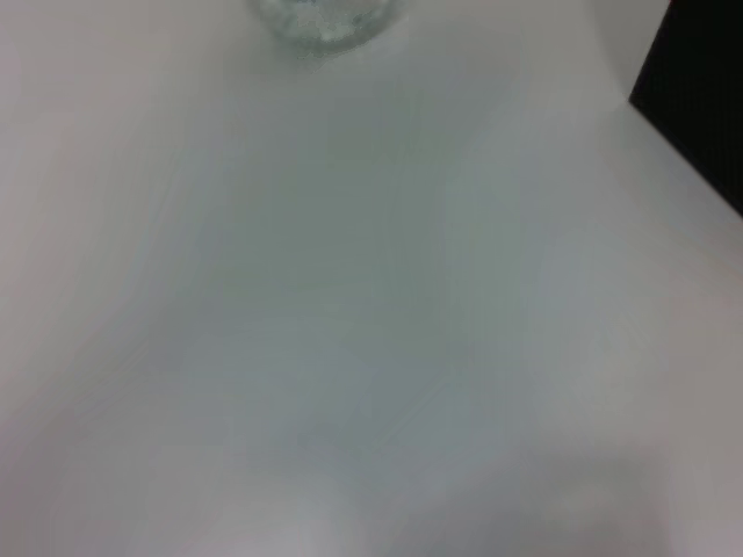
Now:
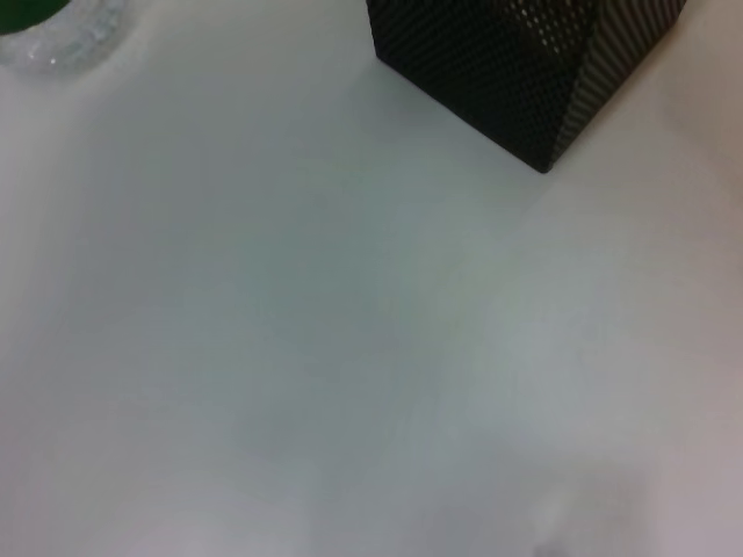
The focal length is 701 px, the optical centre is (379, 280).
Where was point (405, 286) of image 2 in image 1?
[618, 331]
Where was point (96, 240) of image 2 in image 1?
[318, 213]
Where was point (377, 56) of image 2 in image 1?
[629, 100]
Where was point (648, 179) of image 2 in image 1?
out of view
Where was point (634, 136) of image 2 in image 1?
out of view
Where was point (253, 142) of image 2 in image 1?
[487, 155]
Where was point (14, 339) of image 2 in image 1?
[223, 286]
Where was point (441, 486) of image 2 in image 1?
[623, 542]
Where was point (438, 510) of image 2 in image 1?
out of view
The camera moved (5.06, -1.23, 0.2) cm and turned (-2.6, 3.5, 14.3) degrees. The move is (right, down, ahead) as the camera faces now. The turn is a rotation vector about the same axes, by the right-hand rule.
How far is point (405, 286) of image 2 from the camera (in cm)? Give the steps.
Same point in image 1: (618, 331)
Lens distortion: small
With the camera's turn undone = (618, 331) rotated by (2.6, -3.5, -14.3) degrees = (573, 245)
Disparity in x = 573 - 405 = 168 px
Pixels from centre = 573 - 379 = 194 px
Depth = (focal length * move right - pixels from centre * move ahead) / disparity = (701 * 5.06 - 194 * 0.2) / 168 = (3547.06 - 38.8) / 168 = 3508.26 / 168 = 20.9 cm
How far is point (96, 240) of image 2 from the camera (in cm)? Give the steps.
Same point in image 1: (318, 213)
Lens distortion: small
With the camera's turn undone = (318, 213) rotated by (2.6, -3.5, -14.3) degrees = (256, 203)
Disparity in x = 256 - 96 = 160 px
Pixels from centre = 256 - 379 = -123 px
Depth = (focal length * move right - pixels from centre * move ahead) / disparity = (701 * 5.06 - (-123) * 0.2) / 160 = (3547.06 - (-24.6)) / 160 = 3571.66 / 160 = 22.3 cm
